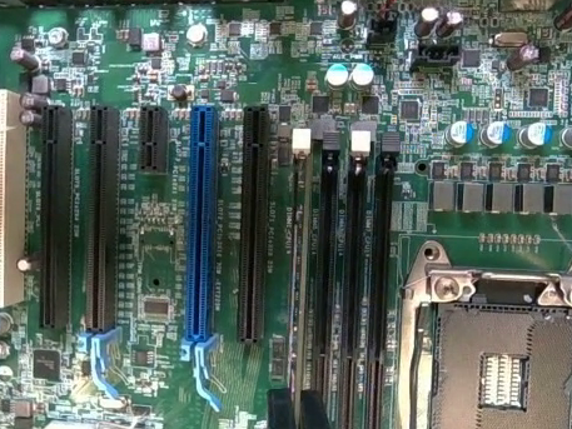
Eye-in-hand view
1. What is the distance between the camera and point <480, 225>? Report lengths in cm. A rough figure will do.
19
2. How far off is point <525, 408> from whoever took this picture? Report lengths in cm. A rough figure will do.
19
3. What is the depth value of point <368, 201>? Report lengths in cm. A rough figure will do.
19
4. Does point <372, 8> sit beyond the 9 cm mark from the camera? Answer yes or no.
yes
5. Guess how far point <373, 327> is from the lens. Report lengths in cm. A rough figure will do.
19
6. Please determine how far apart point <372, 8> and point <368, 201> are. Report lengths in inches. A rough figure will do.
3
